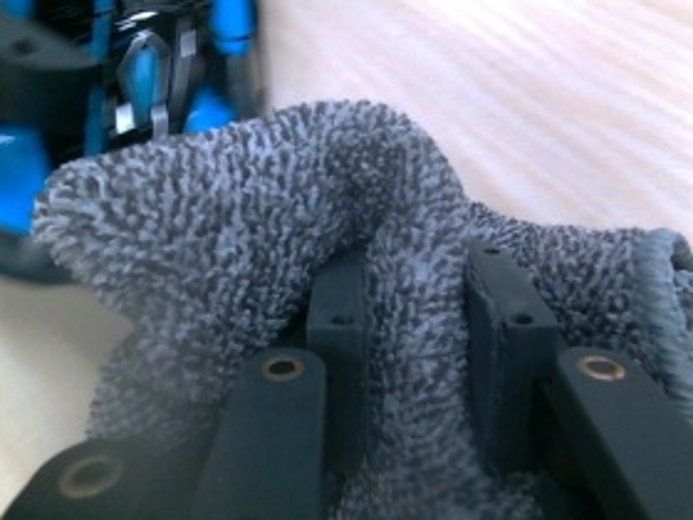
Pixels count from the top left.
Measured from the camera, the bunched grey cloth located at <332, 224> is 8 centimetres away.
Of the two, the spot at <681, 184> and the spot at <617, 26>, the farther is the spot at <617, 26>.
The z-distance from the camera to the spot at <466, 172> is 14 centimetres.
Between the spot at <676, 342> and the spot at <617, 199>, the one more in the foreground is the spot at <676, 342>.
